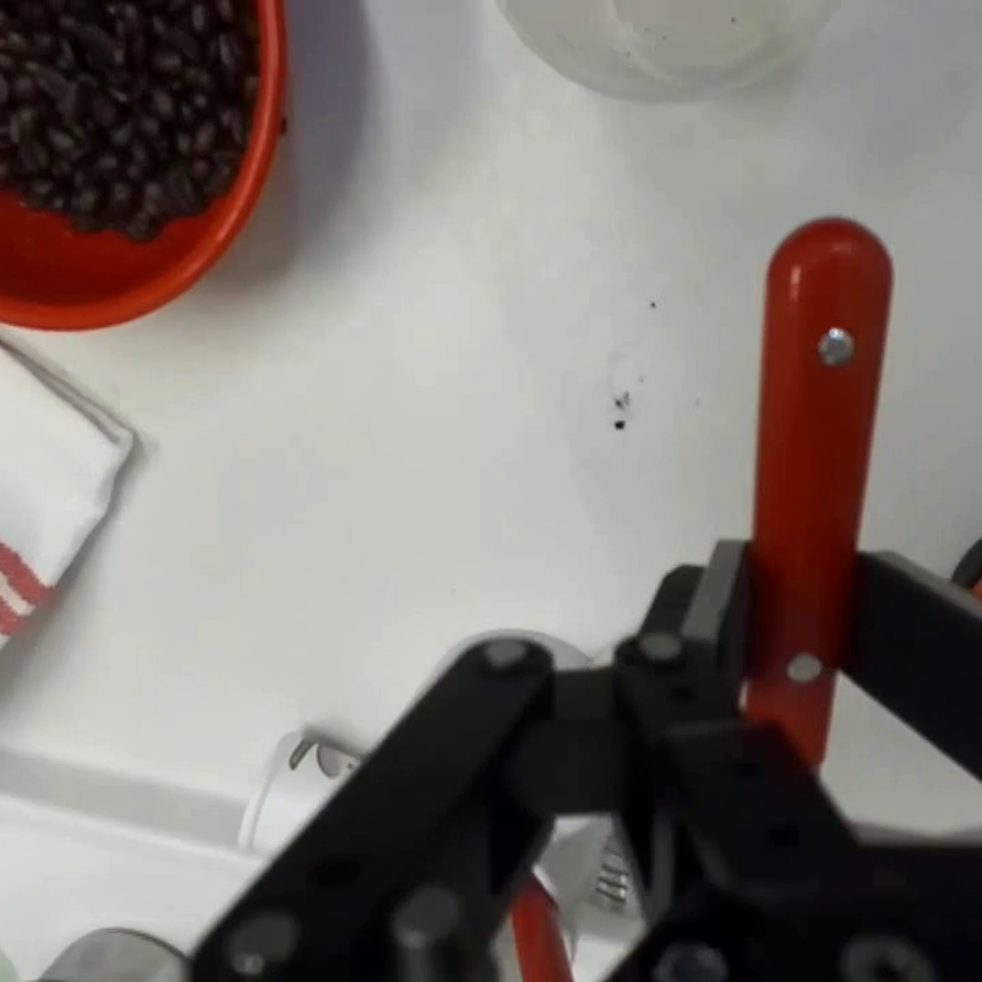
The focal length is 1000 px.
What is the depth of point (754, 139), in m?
0.288
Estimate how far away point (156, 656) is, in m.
0.399
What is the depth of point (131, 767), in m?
0.422
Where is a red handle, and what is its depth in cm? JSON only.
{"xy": [827, 409], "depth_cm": 14.4}
